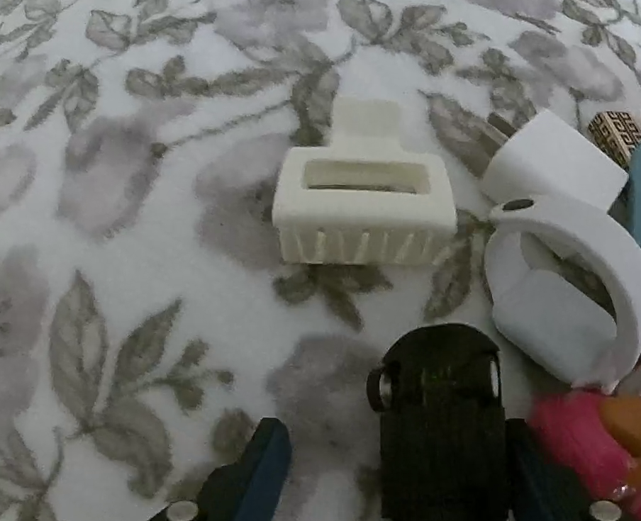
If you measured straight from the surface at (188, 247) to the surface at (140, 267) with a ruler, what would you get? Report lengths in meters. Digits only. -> 0.02
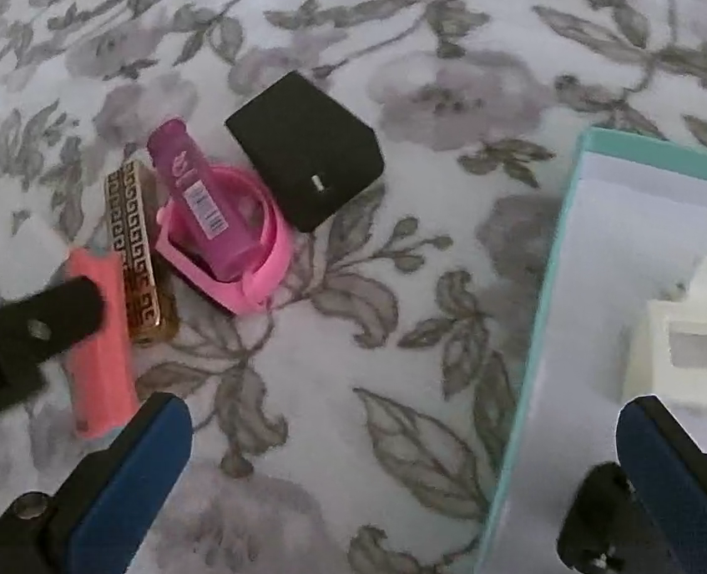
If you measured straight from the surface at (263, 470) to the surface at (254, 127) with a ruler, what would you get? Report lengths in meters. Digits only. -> 0.13
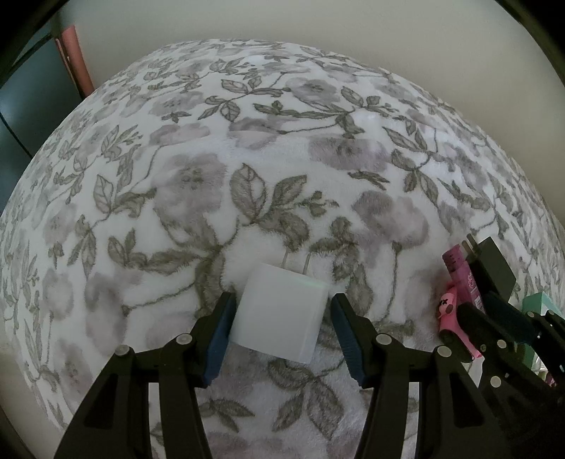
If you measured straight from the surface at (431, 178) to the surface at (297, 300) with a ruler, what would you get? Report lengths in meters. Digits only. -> 0.18
